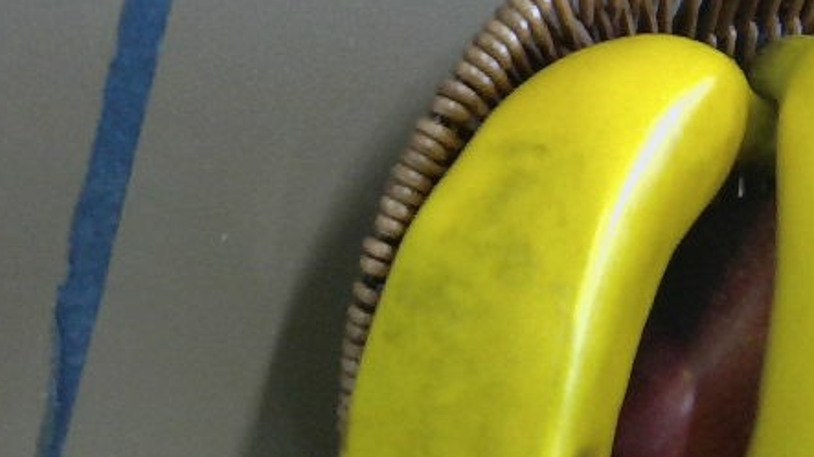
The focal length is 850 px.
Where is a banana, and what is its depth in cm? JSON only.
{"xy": [533, 256], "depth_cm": 12.6}
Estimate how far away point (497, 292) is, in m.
0.13
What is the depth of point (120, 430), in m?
0.20
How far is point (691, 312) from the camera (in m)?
0.15
